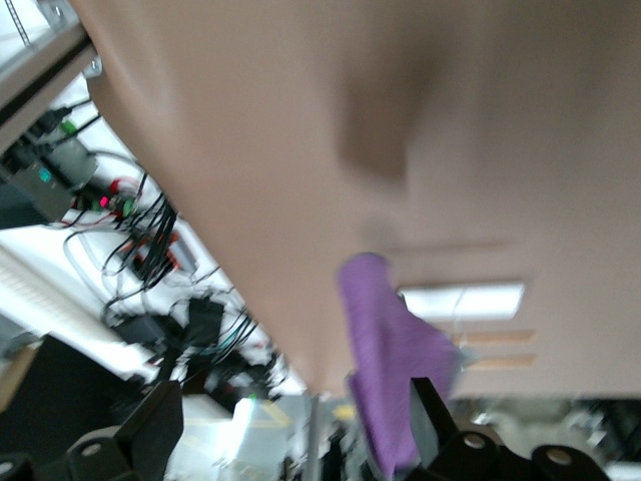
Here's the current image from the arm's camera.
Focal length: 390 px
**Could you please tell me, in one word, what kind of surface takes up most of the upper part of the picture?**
Table

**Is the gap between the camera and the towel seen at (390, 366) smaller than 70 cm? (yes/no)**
yes

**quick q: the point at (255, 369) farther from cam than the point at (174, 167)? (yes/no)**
yes

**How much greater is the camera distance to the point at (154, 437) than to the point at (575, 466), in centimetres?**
3.3 cm

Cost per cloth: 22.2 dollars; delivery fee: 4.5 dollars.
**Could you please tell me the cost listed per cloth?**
22.2 dollars

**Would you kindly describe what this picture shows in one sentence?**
A tilted, blurry view from a robot's wrist shows a purple cloth near black gripper parts, with a broad tan surface and a tangle of black cables and electronics to the left.

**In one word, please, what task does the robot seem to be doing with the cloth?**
Folding

